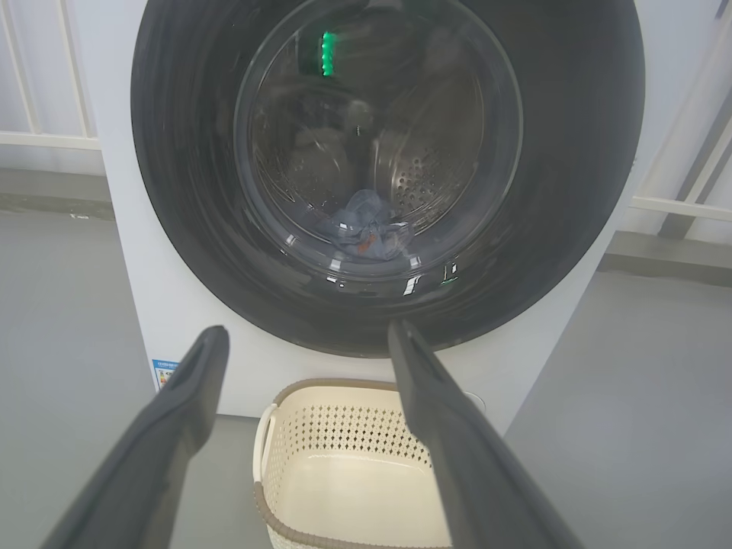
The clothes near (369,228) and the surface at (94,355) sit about 24 in from each other.
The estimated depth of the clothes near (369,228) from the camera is 20 in.
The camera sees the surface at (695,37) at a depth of 14 in.
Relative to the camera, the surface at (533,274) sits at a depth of 17 in.
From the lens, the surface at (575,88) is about 14 in away.
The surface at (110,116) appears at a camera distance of 16 in.
